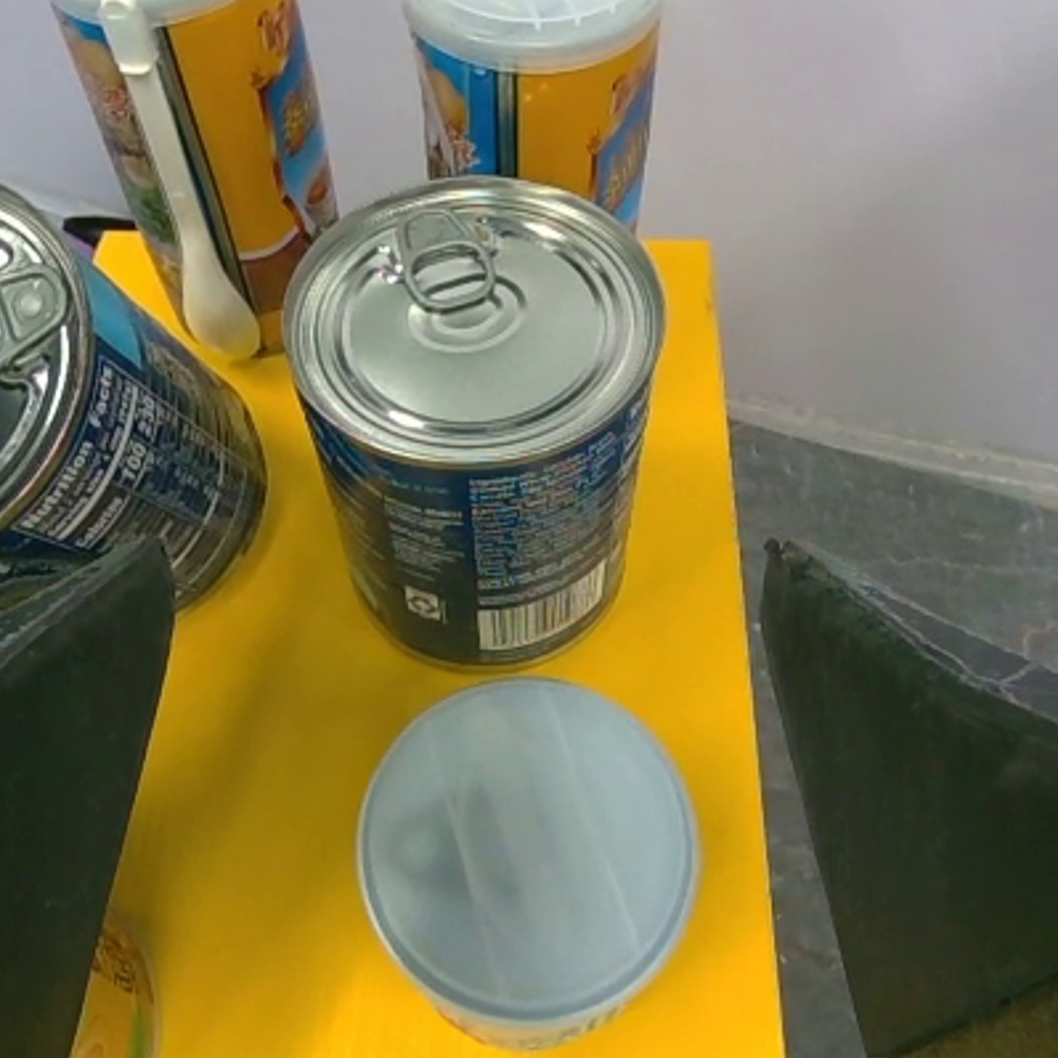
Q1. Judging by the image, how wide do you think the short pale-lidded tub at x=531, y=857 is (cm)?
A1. 6.8cm

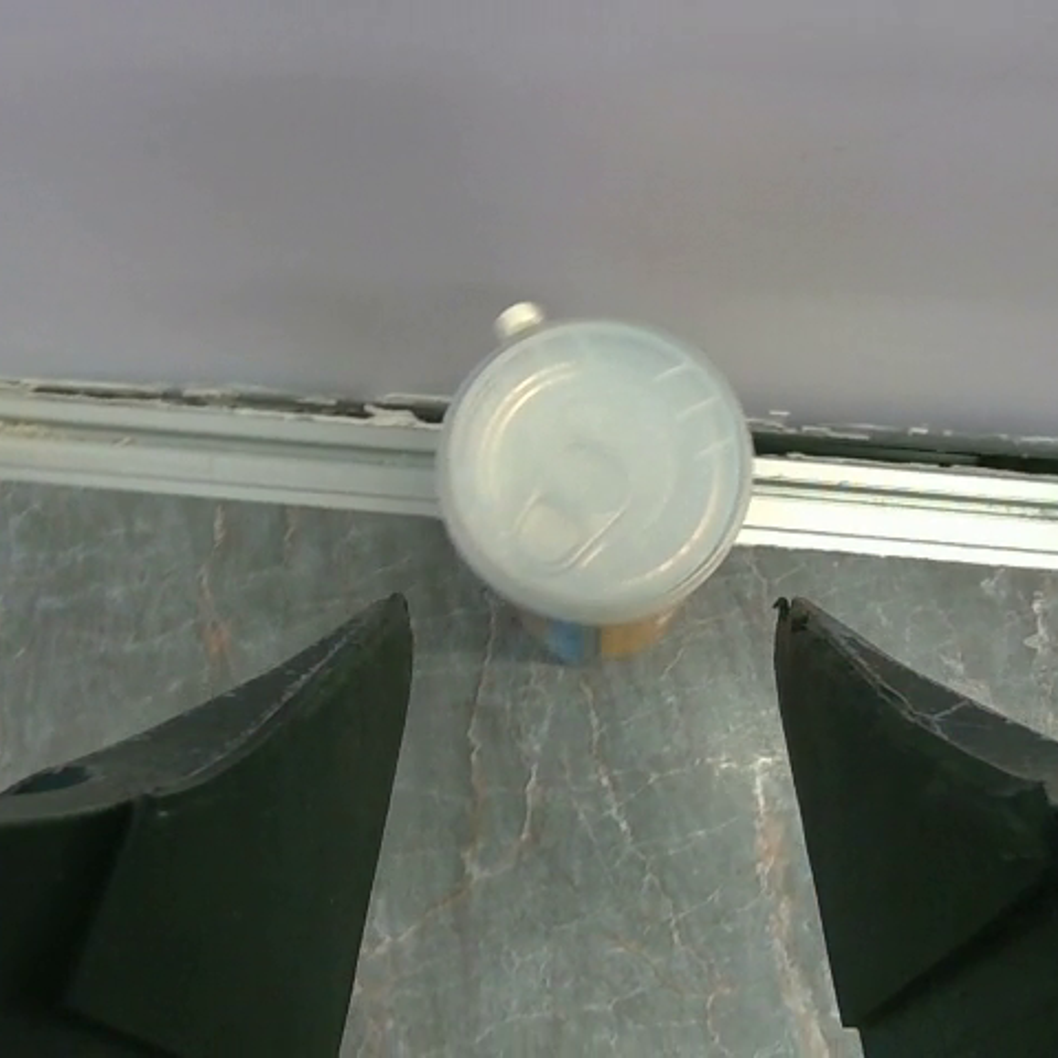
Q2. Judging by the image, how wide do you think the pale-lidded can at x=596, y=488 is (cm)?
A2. 6.5cm

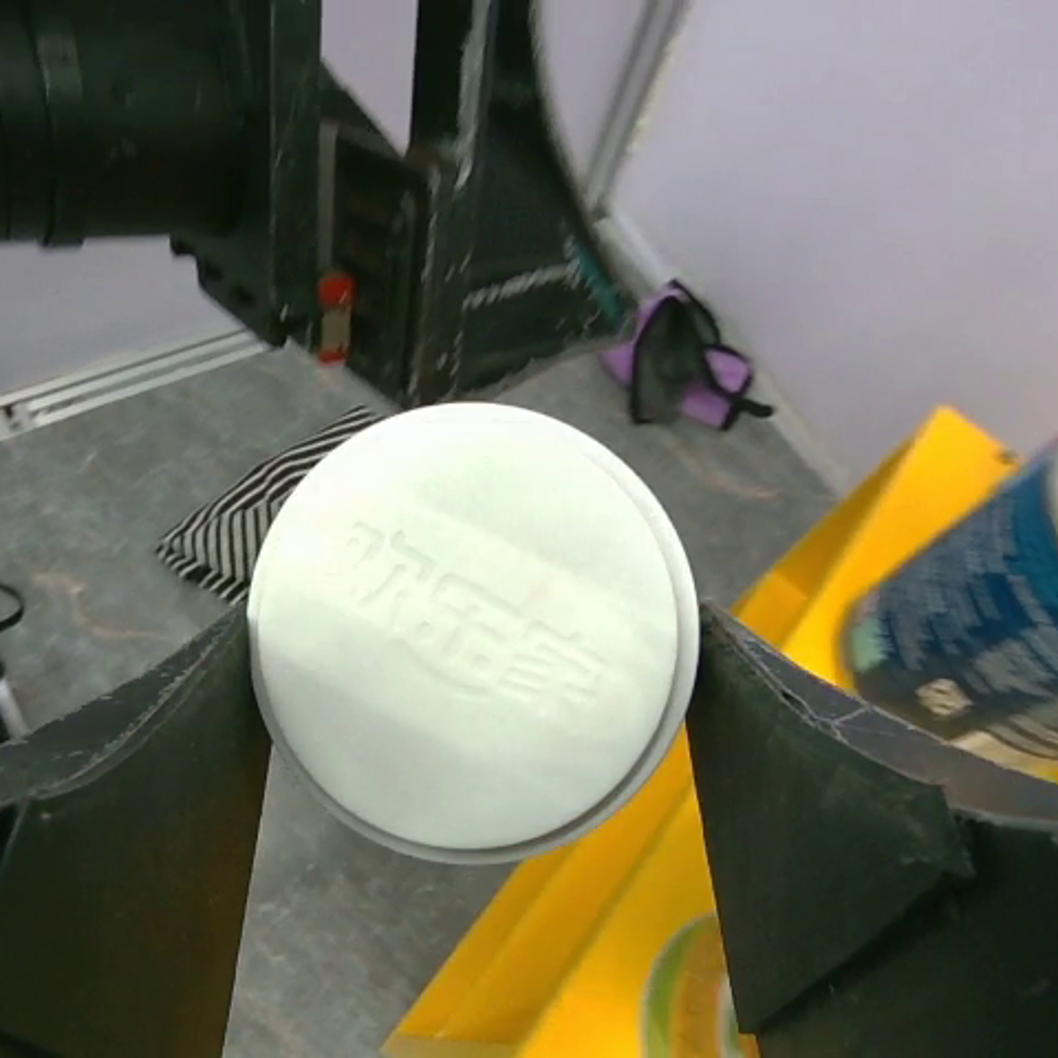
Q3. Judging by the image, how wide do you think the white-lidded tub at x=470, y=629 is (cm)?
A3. 6.5cm

